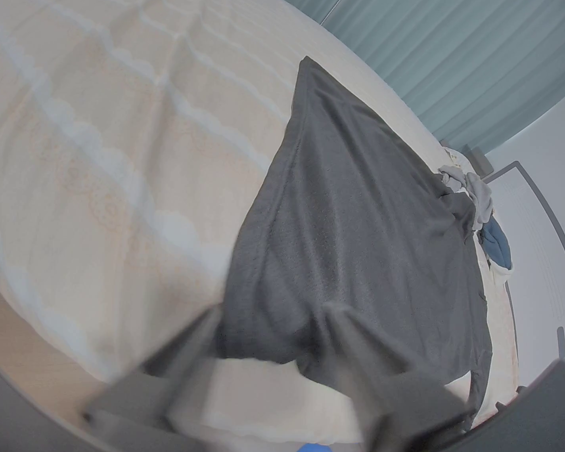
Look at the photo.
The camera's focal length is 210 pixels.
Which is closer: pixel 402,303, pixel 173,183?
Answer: pixel 173,183
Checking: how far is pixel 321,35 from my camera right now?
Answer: approximately 58.0 cm
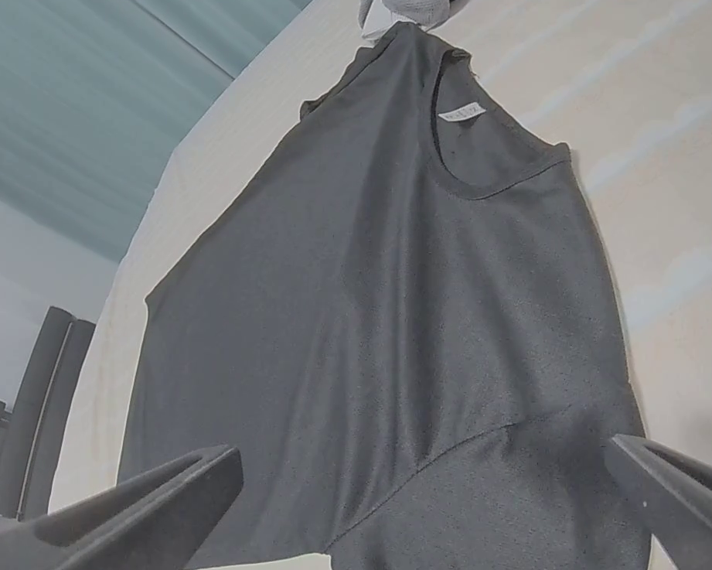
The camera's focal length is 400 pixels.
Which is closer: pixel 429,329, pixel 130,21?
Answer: pixel 429,329
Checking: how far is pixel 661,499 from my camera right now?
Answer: approximately 6.1 cm
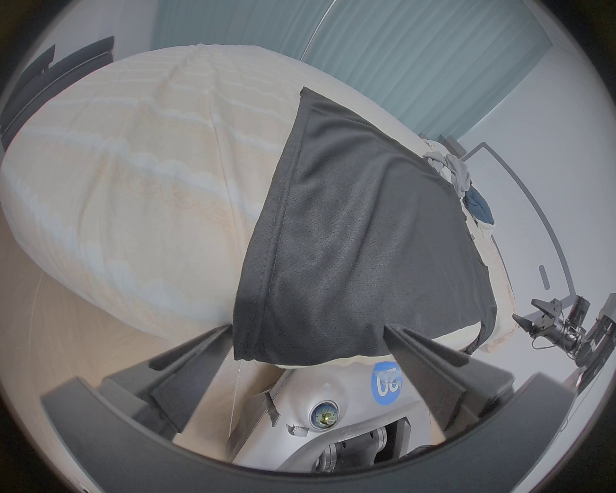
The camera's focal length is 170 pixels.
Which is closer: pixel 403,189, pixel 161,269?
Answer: pixel 161,269
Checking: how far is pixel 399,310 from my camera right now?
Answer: approximately 12.1 cm
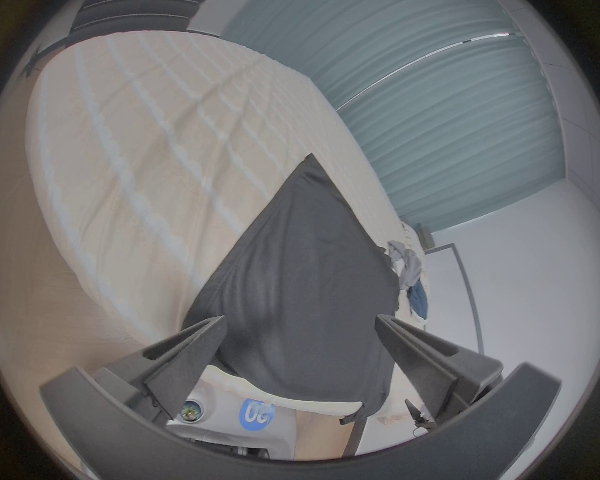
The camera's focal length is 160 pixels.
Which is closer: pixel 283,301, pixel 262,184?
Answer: pixel 283,301
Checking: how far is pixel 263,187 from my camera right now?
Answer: approximately 24.0 cm
